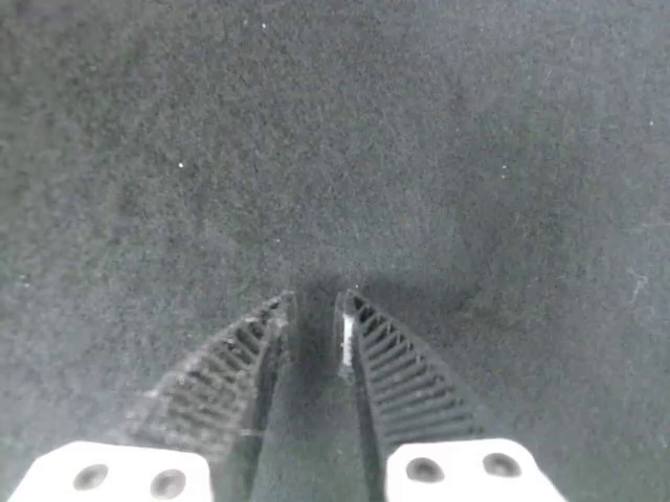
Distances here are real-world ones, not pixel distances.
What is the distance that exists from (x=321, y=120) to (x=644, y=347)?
136 mm

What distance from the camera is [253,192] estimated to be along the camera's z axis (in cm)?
14.0

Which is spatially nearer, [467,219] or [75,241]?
[75,241]

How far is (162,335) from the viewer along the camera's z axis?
0.132 meters

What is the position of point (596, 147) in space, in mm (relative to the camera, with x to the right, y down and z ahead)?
(92, -33, 165)

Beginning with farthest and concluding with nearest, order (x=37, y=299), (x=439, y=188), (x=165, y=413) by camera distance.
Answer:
(x=439, y=188) → (x=37, y=299) → (x=165, y=413)

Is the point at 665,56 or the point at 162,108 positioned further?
the point at 665,56

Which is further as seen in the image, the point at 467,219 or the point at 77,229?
the point at 467,219

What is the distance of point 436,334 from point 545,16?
11.5 centimetres

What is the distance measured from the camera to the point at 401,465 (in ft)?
0.244

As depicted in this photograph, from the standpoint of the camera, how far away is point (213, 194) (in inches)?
5.40

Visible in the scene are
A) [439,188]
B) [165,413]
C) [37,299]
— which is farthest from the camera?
[439,188]

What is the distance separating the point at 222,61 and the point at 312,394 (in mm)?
101

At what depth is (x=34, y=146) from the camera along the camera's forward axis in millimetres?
128

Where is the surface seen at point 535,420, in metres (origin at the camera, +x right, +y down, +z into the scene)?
(0.067, 0.058, 0.155)

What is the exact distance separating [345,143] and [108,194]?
7.0cm

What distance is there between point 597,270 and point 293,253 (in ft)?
0.343

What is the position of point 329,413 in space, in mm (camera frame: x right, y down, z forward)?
(0, 51, 141)

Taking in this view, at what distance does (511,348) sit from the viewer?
0.508ft

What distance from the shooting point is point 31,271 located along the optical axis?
0.127 meters

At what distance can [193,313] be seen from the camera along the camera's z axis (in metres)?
0.134

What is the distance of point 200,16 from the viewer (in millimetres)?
139

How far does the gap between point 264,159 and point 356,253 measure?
0.130ft
